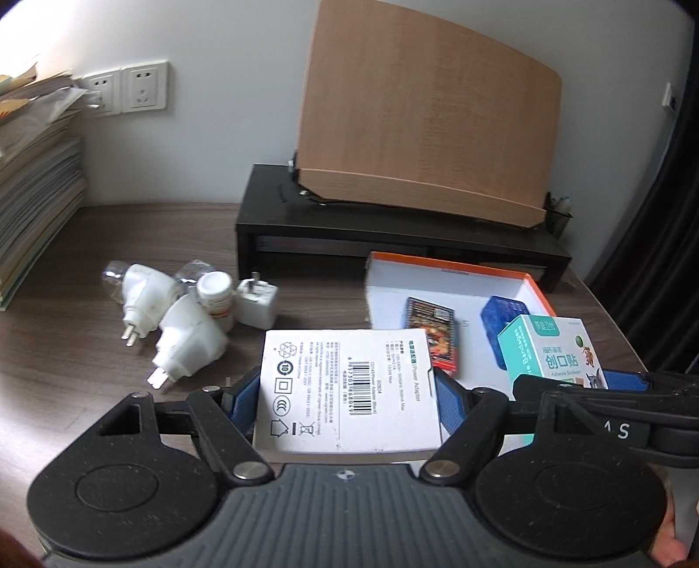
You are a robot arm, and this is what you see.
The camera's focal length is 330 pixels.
Operator: When swapping the black monitor riser at column 393, row 227 and the white charger at column 258, row 302, which object travels toward the right of the frame: the black monitor riser at column 393, row 227 or the white charger at column 258, row 302?
Robot: The white charger
Operator: Does the left side of the frame lie nearer to the pill bottle at column 214, row 297 than the right side does?
Robot: Yes
Operator: If the photo were rotated 180 degrees, which side would the pill bottle at column 214, row 297 end up on, right or left?
Robot: Right
